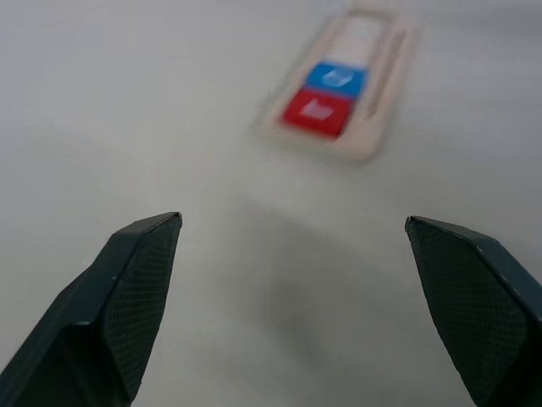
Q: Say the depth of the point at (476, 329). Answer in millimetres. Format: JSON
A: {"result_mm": 68}
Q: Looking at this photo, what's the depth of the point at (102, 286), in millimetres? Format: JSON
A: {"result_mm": 61}
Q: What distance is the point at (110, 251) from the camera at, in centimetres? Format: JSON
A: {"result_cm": 6.8}
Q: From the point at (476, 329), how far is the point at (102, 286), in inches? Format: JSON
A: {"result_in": 2.9}
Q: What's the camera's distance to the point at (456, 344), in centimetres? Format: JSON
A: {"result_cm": 7.5}
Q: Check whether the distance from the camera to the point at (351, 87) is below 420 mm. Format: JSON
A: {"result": true}
